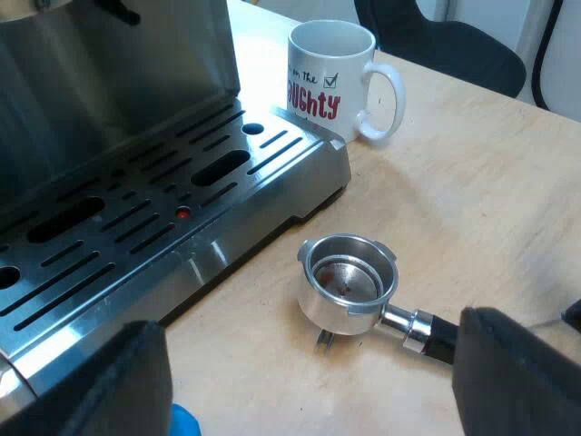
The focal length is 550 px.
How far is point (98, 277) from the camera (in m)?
0.342
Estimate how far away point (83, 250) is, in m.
0.353
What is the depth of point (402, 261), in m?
0.439
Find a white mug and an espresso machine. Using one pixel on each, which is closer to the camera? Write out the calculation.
White mug: at (331, 65), depth ≈ 48.9 cm
Espresso machine: at (143, 182), depth ≈ 40.7 cm
Comparison: 40.7 < 48.9
Closer to the camera: espresso machine
